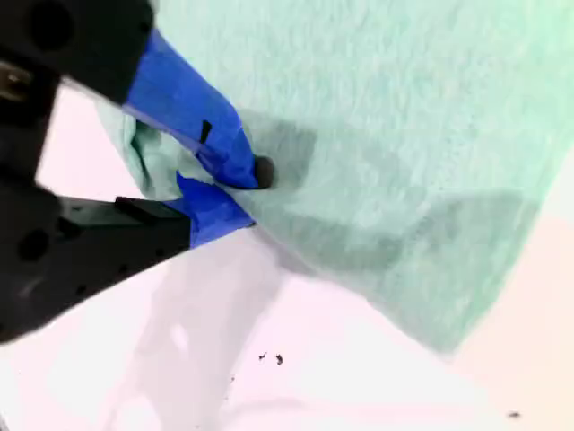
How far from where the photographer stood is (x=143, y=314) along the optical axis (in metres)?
0.201

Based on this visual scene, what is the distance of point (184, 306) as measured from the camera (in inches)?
7.13

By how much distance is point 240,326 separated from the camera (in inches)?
6.24

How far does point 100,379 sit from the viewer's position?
229 mm

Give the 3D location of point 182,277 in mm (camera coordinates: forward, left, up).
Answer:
(181, 58, -35)

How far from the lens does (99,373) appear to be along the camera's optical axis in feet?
0.753

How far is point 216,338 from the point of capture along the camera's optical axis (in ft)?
0.551

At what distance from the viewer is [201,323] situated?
17.4 centimetres

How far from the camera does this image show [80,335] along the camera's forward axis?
0.240m

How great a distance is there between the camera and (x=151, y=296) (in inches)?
7.75

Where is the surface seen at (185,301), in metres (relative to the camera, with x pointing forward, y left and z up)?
(0.181, 0.057, -0.048)
